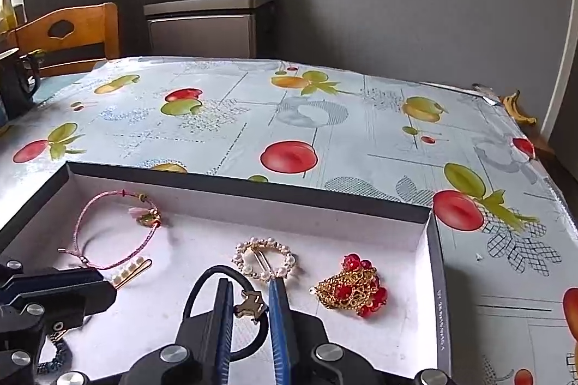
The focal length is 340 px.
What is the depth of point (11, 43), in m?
0.699
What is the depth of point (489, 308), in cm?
17.8
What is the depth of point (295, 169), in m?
0.304
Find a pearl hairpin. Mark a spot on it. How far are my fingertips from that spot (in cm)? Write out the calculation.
Where the fingertips would meet: at (250, 301), depth: about 12.9 cm
Pearl hairpin: at (256, 243), depth: about 22.4 cm
Forward = object depth - fingertip depth = 22.4 - 12.9 = 9.5 cm
Right of the fingertips: about 0.5 cm
Down from the fingertips: about -1.3 cm
Total distance = sqrt(forward^2 + right^2 + down^2) = sqrt(9.5^2 + 0.5^2 + (-1.3)^2) = 9.6 cm
